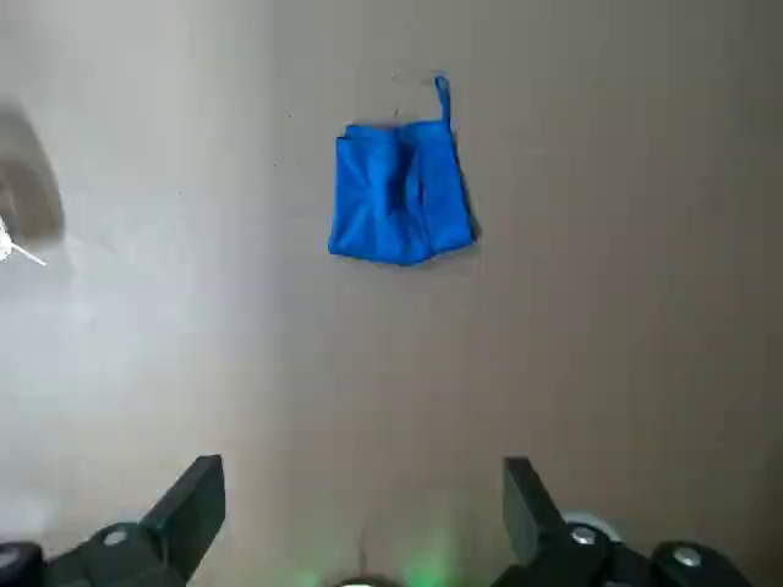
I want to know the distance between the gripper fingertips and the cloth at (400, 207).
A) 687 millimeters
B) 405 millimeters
B

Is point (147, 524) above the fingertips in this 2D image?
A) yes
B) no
B

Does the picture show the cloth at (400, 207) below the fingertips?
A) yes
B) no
B

